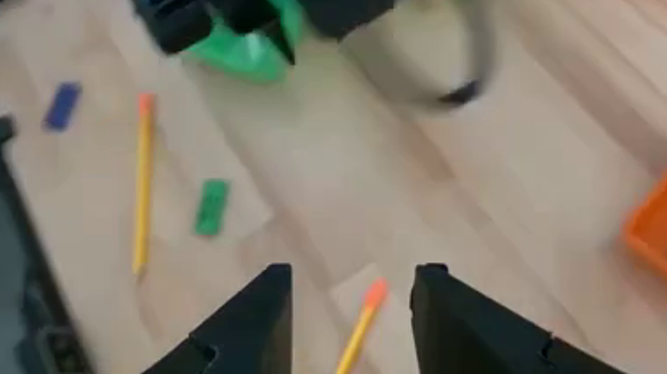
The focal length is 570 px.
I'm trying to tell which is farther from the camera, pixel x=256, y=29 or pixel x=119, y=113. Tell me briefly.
Pixel x=119, y=113 is the farther one.
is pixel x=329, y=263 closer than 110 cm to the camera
Yes
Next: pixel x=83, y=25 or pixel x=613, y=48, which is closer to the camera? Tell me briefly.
Going with pixel x=613, y=48.
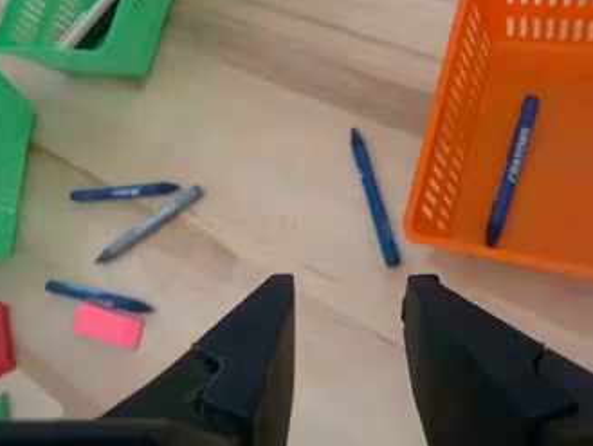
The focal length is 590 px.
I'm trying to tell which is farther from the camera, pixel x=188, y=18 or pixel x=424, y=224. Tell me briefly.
Pixel x=188, y=18 is the farther one.
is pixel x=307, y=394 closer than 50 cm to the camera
Yes
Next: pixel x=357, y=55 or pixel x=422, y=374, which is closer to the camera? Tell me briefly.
Going with pixel x=422, y=374.
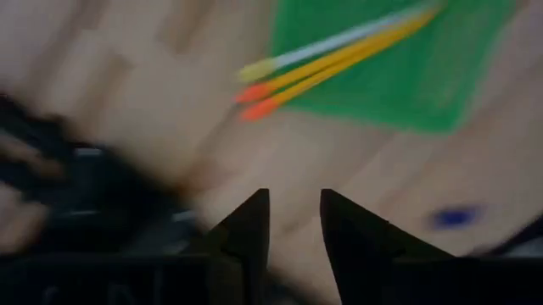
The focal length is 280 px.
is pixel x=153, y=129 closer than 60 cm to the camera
Yes
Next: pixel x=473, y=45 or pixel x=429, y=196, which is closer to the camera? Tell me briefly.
Going with pixel x=473, y=45.
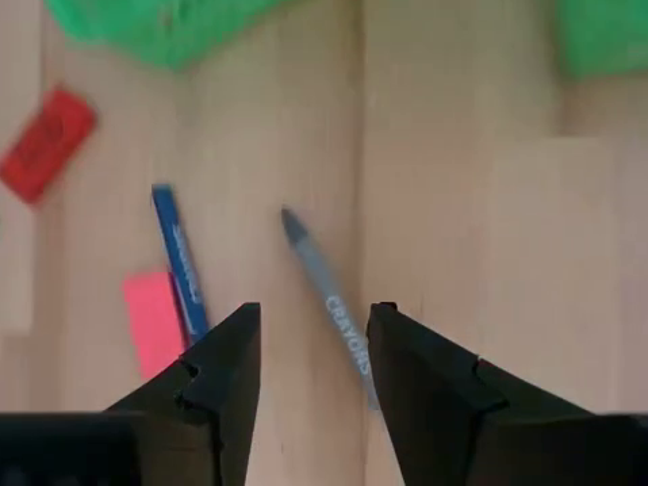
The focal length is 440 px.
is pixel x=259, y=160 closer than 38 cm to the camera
Yes
